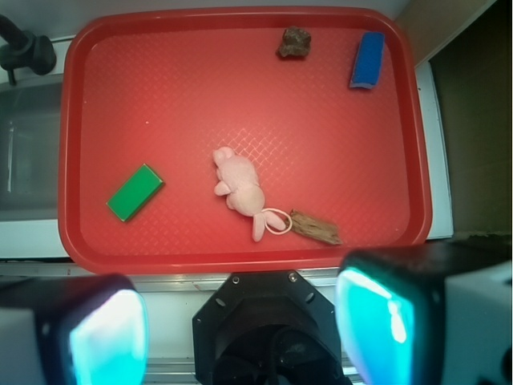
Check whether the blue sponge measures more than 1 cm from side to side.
Yes

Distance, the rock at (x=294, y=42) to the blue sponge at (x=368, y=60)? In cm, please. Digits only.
8.8

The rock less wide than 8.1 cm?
Yes

